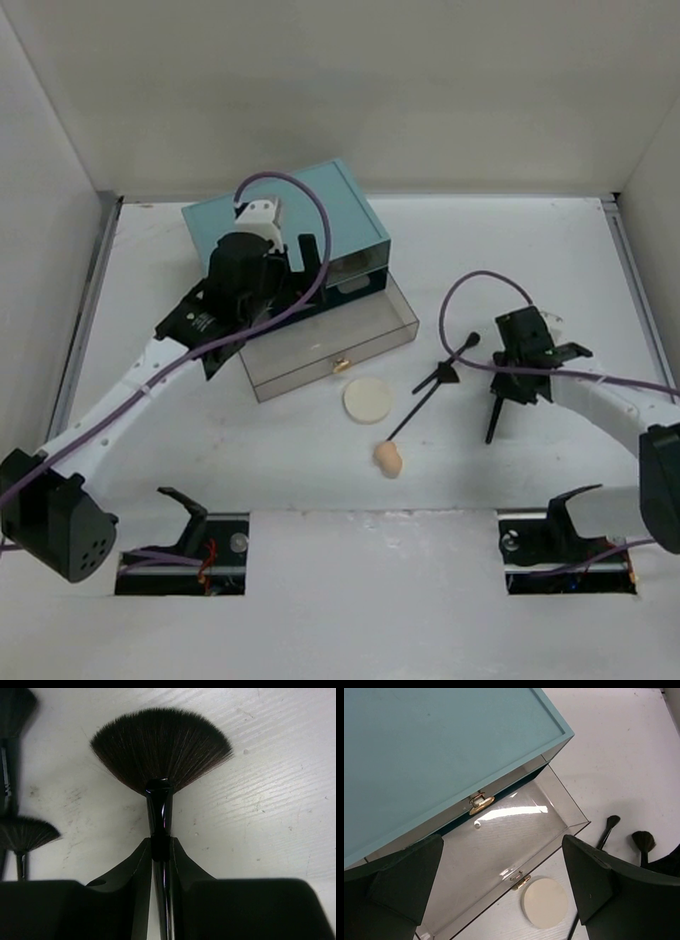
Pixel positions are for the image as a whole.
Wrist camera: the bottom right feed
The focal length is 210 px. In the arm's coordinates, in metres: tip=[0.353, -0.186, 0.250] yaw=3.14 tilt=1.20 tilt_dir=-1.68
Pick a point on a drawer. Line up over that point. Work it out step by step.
Drawer: at (570, 814)
Going straight down, the gripper lands at: (477, 863)
Offset right in the image ≈ 0.193 m
Offset up in the image ≈ 0.105 m
Image right, in the arm's axes = (cos(yaw), sin(yaw)) = (cos(3.14), sin(3.14)) = (-1.000, 0.002)
Image up, in the arm's axes = (-sin(yaw), cos(yaw)) = (-0.002, -1.000)
Move = offset right * image right + offset up * image up = 0.193 * (-1.000, 0.002) + 0.105 * (-0.002, -1.000) = (-0.193, -0.105) m
New position = tip + move = (0.353, -0.186) + (-0.193, -0.105) = (0.160, -0.291) m
Length of the move = sqrt((-0.193)^2 + (-0.105)^2) = 0.220 m
Lined up to begin with (within 0.02 m)? 0.220 >= 0.02, so no
